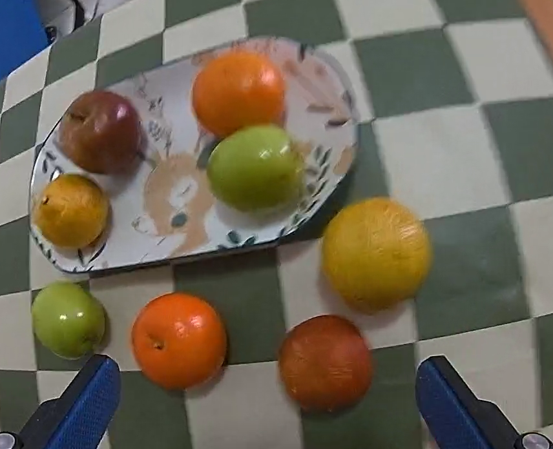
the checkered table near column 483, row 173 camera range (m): 0.237
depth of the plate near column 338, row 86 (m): 0.249
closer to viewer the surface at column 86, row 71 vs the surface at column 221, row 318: surface at column 221, row 318
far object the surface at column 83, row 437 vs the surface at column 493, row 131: surface at column 493, row 131
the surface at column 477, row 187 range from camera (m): 0.237
